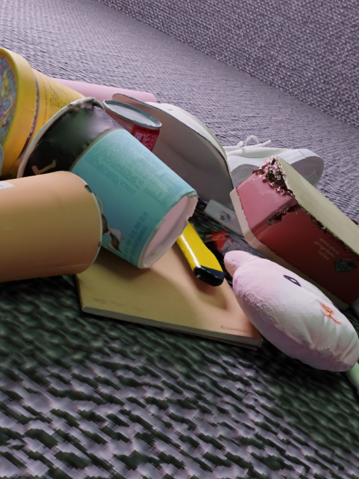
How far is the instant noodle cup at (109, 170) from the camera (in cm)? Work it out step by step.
Endpoints: (43, 125), (179, 236)
Real size ≈ 14.6 cm
Size in pixels = √((179 − 43)² + (236 − 125)²) = 176 px
Focal length ≈ 610 px
Depth = focal length × real size ÷ size in pixels = 610 × 14.6 ÷ 176 = 50.6 cm
